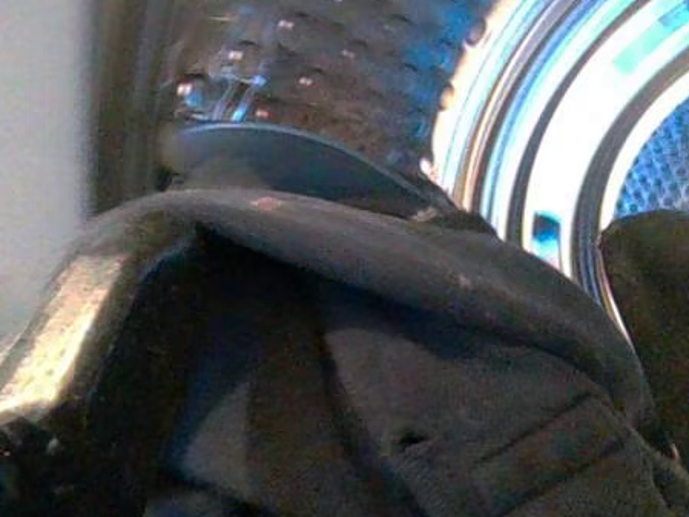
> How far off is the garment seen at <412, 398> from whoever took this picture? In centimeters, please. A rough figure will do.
The garment seen at <412, 398> sits about 10 cm away.
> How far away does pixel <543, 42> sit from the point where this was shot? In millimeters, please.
That's 487 mm.
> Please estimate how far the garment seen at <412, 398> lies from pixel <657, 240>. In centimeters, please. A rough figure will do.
Roughly 4 cm in a straight line.
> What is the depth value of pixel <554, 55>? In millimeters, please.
About 493 mm.
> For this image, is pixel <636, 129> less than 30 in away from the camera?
yep
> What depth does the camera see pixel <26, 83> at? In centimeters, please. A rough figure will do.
Its depth is about 21 cm.
